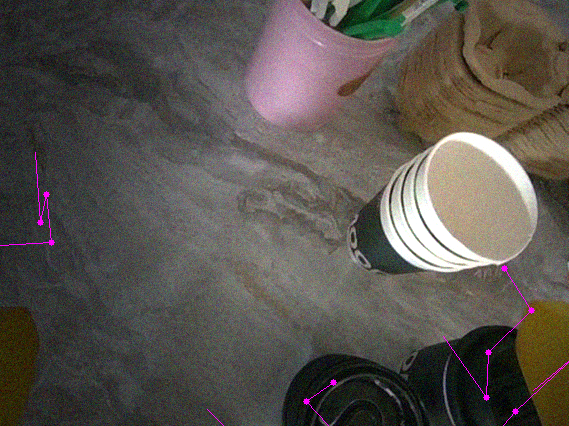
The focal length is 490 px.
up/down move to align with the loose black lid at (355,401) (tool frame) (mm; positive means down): 238
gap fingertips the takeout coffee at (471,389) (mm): 283
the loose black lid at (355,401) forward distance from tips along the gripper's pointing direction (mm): 163
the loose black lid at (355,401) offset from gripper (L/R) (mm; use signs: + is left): -59
